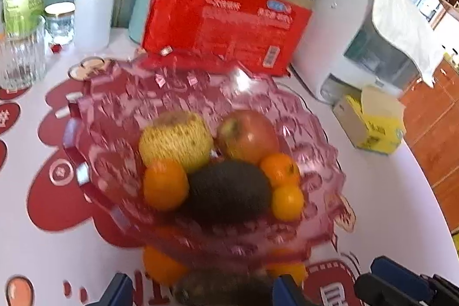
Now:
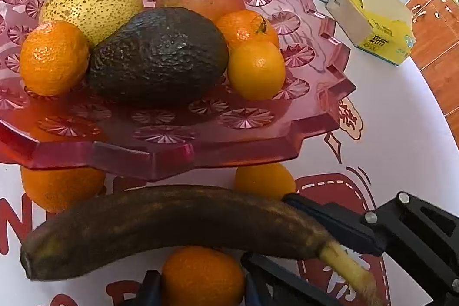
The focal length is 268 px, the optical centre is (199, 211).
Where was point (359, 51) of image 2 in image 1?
[358, 150]
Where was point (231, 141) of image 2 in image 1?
[277, 254]
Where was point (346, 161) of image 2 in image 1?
[341, 249]
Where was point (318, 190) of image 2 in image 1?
[321, 273]
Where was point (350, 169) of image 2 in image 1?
[344, 255]
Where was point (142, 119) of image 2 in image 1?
[219, 231]
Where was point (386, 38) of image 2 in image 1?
[380, 137]
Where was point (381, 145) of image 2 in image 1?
[370, 232]
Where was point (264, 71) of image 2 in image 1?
[291, 204]
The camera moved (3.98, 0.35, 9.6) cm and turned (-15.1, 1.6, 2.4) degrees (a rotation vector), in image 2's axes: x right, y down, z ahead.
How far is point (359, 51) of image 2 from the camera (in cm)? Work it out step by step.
In image 1: (358, 150)
Lens distortion: too large to triangulate
Depth by eye ~ 28.5 cm
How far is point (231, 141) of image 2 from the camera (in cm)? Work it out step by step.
In image 1: (277, 254)
Lens distortion: small
With the camera's turn undone = (277, 254) rotated by (15.1, -1.6, -2.4) degrees = (269, 180)
Disparity in y = 180 - 141 = 39 px
Pixels from centre = 180 - 211 = -31 px
Depth = (focal length * move down - pixels from centre * move ahead) / disparity = (268 * 0.35 - (-31) * 9.6) / 39 = (93.8 - (-297.6)) / 39 = 391.4 / 39 = 10.0 cm
